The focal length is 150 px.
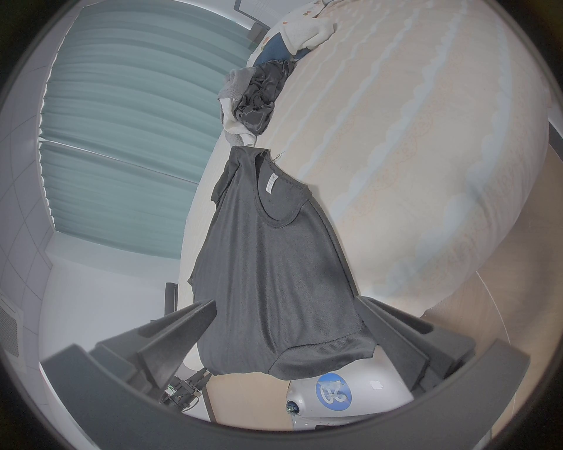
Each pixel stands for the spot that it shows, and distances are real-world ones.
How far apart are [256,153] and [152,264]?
9.327 ft

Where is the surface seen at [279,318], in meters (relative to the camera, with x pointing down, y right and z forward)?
(0.107, -0.002, 0.159)

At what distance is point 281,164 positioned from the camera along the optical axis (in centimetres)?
23.3

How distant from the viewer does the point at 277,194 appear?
213 millimetres

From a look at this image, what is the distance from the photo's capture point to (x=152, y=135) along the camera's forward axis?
1075mm

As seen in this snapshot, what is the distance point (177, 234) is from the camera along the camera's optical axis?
1996mm

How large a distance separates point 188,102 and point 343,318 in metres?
1.77

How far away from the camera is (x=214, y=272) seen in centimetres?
36.3

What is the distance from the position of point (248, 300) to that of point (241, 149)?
1.094 feet

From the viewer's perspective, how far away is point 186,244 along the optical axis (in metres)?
1.09

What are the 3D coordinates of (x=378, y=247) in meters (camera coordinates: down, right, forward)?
(0.017, 0.073, 0.102)

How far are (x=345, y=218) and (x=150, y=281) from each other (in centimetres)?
292.6

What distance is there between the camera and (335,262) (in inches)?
4.82

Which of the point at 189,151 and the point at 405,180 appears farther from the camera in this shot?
the point at 189,151

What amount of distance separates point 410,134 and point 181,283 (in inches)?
50.99

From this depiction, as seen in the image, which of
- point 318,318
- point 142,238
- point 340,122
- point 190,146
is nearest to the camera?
point 318,318

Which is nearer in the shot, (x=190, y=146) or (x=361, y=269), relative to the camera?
(x=361, y=269)

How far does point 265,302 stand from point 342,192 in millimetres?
160

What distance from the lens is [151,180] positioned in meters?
1.36

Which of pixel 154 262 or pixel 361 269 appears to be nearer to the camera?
pixel 361 269

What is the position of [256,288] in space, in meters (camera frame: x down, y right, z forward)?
(0.086, -0.034, 0.199)

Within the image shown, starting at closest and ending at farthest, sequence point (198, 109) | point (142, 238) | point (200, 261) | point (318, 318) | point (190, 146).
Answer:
point (318, 318) → point (200, 261) → point (198, 109) → point (190, 146) → point (142, 238)

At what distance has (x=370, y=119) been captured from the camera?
122 millimetres
